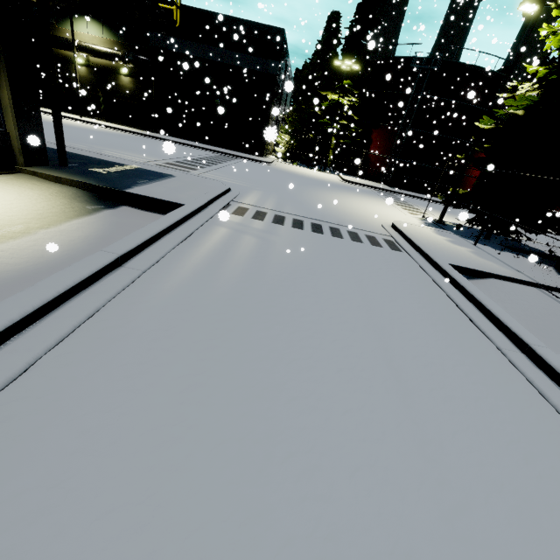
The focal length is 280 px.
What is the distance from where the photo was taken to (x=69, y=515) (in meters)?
1.94

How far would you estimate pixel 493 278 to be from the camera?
863 centimetres

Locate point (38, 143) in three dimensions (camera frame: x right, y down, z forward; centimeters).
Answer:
(-347, -197, 402)

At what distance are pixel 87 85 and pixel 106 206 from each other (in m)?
30.9

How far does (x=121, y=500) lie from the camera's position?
207 cm

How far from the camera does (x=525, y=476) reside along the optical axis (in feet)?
9.60

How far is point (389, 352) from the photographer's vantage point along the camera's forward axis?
4.34 metres

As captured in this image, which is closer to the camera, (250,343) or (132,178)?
(250,343)

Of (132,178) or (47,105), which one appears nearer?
(132,178)

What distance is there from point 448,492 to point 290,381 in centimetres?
181

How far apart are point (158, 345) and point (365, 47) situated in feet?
118

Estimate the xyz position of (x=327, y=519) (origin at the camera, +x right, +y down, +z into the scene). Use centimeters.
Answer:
(38, 190, 222)

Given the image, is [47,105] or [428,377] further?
[47,105]

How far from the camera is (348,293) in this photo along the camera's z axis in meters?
5.87

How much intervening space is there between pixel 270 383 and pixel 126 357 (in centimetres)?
170

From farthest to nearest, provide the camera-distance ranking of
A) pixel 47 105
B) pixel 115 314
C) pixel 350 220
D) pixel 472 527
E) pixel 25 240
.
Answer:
1. pixel 47 105
2. pixel 350 220
3. pixel 25 240
4. pixel 115 314
5. pixel 472 527

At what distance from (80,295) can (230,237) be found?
13.2 ft

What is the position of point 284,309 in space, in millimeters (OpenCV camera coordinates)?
(83, 505, 4828)

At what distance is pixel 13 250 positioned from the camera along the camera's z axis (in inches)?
196

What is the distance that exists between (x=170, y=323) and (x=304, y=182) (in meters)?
19.0

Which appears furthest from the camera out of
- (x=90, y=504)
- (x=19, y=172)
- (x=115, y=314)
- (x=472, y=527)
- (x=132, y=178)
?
(x=132, y=178)

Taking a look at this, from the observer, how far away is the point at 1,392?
2.58 m

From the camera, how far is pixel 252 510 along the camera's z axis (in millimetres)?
2182
